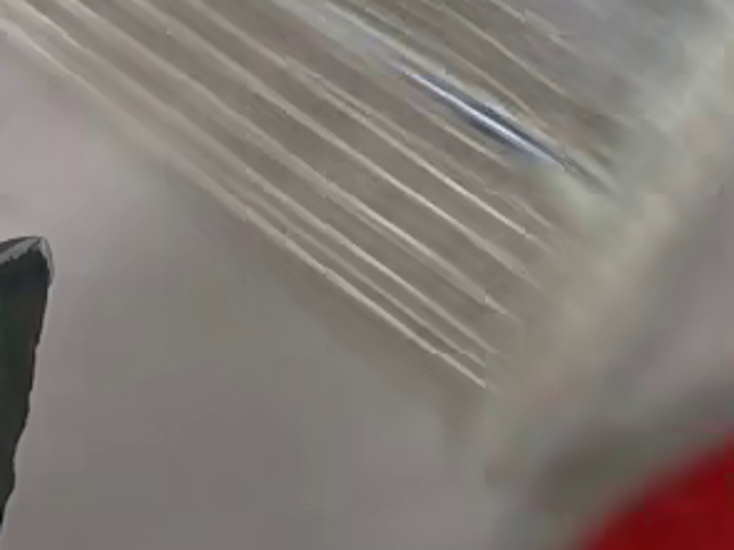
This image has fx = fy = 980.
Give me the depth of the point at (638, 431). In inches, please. Roughly 8.1in.
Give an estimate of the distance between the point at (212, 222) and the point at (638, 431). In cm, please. Roughly 10.4cm.
